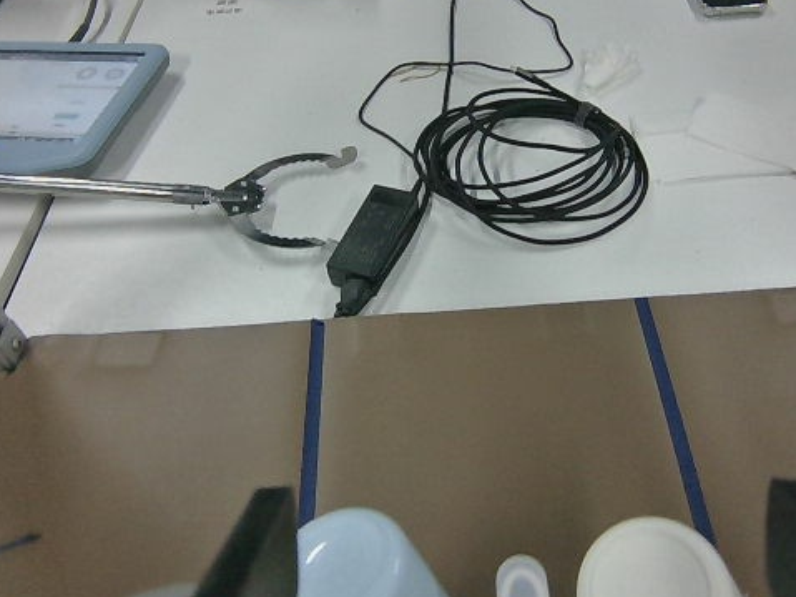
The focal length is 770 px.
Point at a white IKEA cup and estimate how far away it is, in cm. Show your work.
Location: (653, 569)
Edges: (580, 568), (725, 568)
Span in the image = 725 − 580 = 145 px
Real span ≈ 5.4 cm
Depth = focal length × real span ÷ span in the image = 770 × 5.4 ÷ 145 = 28.7 cm
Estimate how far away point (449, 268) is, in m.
0.692
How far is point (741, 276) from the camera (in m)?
0.671
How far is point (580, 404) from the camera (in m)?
0.511
